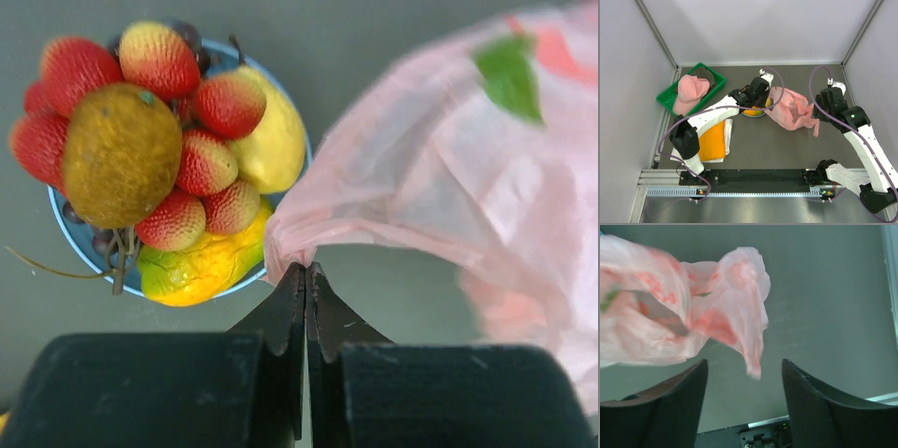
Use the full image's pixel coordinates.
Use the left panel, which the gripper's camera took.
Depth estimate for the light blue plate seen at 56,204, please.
Estimated at 27.4 cm.

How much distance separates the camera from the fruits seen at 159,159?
Roughly 16.2 cm from the viewpoint.

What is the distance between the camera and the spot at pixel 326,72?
Maybe 30.2 cm.

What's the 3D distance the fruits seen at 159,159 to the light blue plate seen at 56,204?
roughly 16.6 cm

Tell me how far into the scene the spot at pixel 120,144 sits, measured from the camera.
15.3 cm, roughly.

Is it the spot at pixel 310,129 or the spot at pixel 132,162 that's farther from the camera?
Probably the spot at pixel 310,129.

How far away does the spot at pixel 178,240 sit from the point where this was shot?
Depth: 20.0 cm.

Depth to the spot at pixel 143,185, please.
Approximately 16.3 cm.

